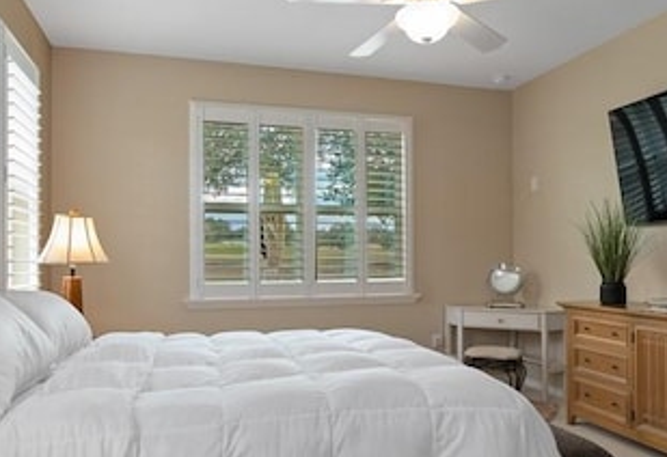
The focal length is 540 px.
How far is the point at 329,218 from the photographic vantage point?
4.67m

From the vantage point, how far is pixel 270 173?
178 inches

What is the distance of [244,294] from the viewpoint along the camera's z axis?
437 centimetres

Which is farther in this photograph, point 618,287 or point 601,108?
point 601,108

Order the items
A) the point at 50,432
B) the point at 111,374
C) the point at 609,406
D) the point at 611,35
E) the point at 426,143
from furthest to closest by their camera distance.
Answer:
the point at 426,143 > the point at 611,35 > the point at 609,406 > the point at 111,374 > the point at 50,432

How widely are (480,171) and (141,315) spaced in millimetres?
3277

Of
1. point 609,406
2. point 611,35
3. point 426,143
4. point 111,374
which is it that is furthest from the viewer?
point 426,143

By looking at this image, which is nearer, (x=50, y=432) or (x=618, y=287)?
(x=50, y=432)

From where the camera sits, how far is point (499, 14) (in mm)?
3743

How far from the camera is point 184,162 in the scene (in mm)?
4280

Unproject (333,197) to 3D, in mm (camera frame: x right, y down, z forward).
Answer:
(-22, -243, 4706)

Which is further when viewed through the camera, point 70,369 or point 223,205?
point 223,205

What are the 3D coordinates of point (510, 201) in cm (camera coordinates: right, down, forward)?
(163, -22, 529)

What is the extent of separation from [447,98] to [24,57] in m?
3.46

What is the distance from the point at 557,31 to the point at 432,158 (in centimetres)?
141

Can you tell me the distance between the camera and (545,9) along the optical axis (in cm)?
370

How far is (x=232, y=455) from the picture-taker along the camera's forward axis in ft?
4.28

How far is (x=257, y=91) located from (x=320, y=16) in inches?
41.4

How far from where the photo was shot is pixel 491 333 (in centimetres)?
509

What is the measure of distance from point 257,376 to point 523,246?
3.91 meters

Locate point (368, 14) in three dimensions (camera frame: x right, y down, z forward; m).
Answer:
(0.20, -1.35, 3.66)

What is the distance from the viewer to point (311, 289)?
4554 millimetres

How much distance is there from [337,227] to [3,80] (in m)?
2.70
